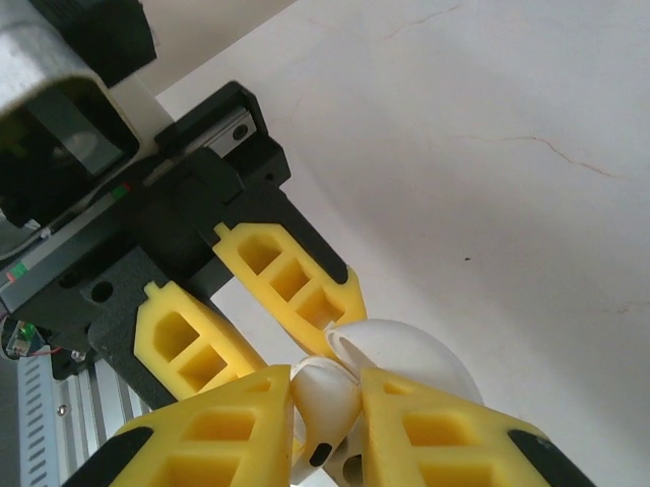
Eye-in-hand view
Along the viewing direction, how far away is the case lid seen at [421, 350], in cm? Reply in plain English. It's roughly 8.9 centimeters from the lens.
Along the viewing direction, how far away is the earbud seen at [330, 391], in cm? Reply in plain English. It's roughly 8.5 centimeters from the lens.
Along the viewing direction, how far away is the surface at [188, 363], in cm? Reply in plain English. It's roughly 10.5 centimeters from the lens.
